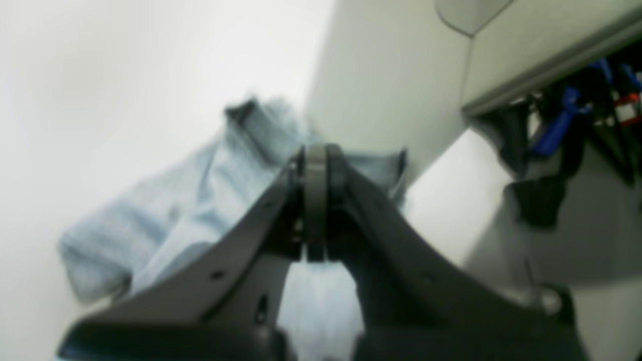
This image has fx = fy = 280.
**Question:** I want the one farther from the camera, the spot at pixel <51, 122> or the spot at pixel <471, 126>.
**Answer:** the spot at pixel <471, 126>

**Question:** distance camera the spot at pixel <281, 70>
[cm]
**Answer:** 28.7cm

**Question:** So how much further back is the spot at pixel <471, 131> than the spot at pixel <204, 19>, then? [cm]
**Answer:** 7.1cm

**Question:** From where this photo was taken, how far away is the spot at pixel <56, 201>? [cm]
**Answer:** 20.8cm

**Question:** Not the pixel distance, the real one: how far is the spot at pixel <451, 238> from the spot at pixel <204, 19>? [cm]
**Answer:** 34.4cm

